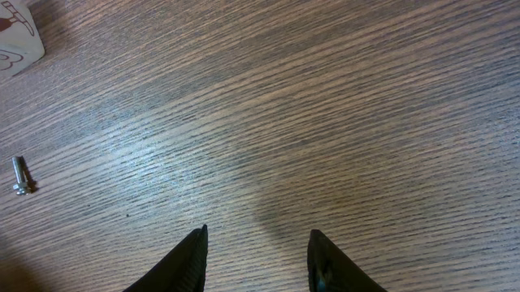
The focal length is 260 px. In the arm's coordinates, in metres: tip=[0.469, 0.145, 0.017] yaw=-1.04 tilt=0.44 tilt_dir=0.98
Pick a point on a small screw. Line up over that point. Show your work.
Small screw: at (22, 189)
Spot straight below the gripper: (268, 219)
Offset right in the picture ≈ -0.141 m
Offset up in the picture ≈ 0.007 m
Picture right, in the arm's axes = (cos(yaw), sin(yaw)) = (cos(-1.04), sin(-1.04)) = (0.506, -0.862)
Picture up, in the arm's axes = (-sin(yaw), cos(yaw)) = (0.862, 0.506)
Move = offset right × picture right + offset up × picture up = -0.141 × (0.506, -0.862) + 0.007 × (0.862, 0.506) = (-0.065, 0.125) m
New position = tip + move = (0.469, 0.145) + (-0.065, 0.125) = (0.404, 0.270) m
Distance to move = √((-0.065)² + 0.125²) = 0.141 m
Lined up before the move (within 0.02 m)? 0.141 ≥ 0.02, so no
